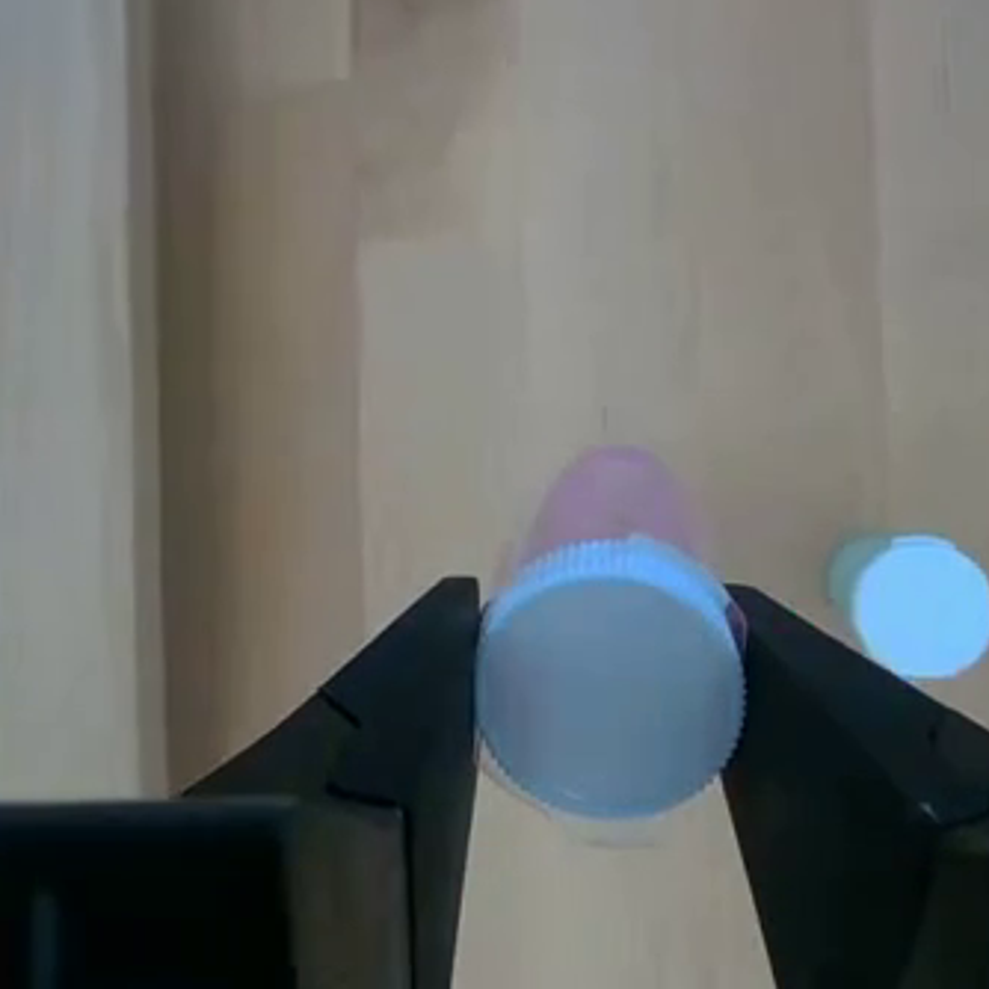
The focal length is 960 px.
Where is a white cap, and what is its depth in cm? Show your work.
Position in the image: (608, 644)
Opposite edges: (593, 544), (623, 815)
Size in the image = sqrt((623 - 593)**2 + (815 - 544)**2) = 273 px
Real size ~ 2.7 cm
Depth = focal length * real size / size in the image = 960 * 2.7 / 273 = 9.5 cm
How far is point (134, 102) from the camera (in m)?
0.24
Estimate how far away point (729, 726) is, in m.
0.09
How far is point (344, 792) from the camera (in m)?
0.06
